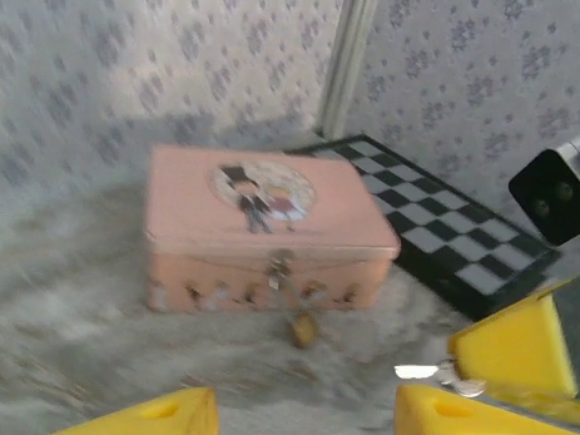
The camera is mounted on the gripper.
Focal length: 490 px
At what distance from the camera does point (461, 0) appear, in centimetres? 71.9 cm
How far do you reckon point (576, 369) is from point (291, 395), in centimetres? 29.2 cm
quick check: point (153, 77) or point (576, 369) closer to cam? point (576, 369)
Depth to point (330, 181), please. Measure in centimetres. 56.8 cm
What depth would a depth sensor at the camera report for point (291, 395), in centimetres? 41.9 cm
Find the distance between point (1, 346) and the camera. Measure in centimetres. 40.4 cm
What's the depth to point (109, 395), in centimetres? 38.6 cm
